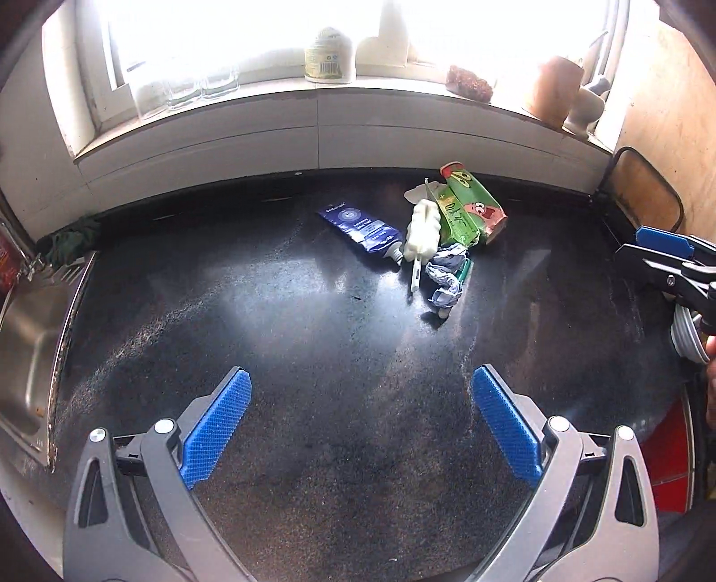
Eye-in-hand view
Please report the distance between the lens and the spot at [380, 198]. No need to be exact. 42 cm
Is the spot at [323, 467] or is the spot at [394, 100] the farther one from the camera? the spot at [394, 100]
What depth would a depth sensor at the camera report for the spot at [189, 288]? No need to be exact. 31 cm
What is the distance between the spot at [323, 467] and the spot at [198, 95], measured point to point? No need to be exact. 49 cm
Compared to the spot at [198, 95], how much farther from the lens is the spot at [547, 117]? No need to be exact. 5 cm
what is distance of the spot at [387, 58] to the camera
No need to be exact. 31 cm
